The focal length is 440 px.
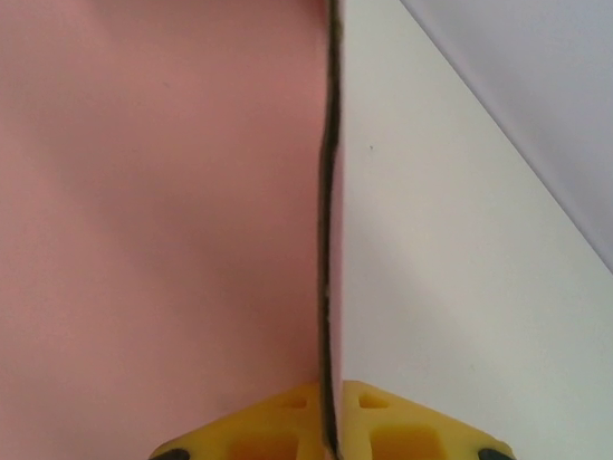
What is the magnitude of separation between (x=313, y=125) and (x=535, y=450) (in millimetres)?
256

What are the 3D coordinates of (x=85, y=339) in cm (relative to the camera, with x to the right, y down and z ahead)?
(-8.7, 4.3, 17.5)

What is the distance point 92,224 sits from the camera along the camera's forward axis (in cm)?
19.2

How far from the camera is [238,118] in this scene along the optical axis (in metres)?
0.253

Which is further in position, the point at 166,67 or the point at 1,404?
the point at 166,67

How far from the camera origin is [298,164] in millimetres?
264

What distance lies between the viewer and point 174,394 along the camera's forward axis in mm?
183

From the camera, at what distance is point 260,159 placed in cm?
25.0

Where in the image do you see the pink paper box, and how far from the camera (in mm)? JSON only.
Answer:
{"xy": [135, 189], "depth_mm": 207}

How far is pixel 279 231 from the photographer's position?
0.783 feet

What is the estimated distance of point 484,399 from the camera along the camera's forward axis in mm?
268

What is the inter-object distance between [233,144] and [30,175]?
98mm

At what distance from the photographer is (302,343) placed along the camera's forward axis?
0.728ft

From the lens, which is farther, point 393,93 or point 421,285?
point 393,93

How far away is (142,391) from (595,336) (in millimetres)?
370

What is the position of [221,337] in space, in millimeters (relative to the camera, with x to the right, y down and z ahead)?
(-39, 49, 201)

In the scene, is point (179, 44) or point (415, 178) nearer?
point (179, 44)

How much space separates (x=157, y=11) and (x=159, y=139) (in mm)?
86
